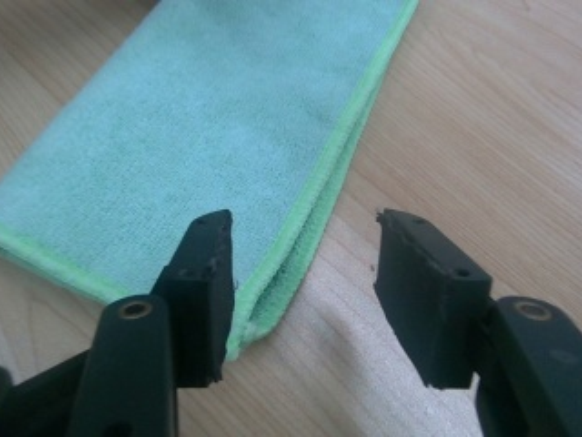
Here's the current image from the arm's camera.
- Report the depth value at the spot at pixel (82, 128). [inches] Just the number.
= 6.9
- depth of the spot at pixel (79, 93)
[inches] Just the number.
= 7.5
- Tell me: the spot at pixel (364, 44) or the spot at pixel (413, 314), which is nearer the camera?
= spot at pixel (413, 314)
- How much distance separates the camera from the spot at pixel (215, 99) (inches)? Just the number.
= 7.4
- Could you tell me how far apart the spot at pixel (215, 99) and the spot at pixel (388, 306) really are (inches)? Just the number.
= 5.2
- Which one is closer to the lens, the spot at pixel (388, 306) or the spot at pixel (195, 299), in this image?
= spot at pixel (195, 299)
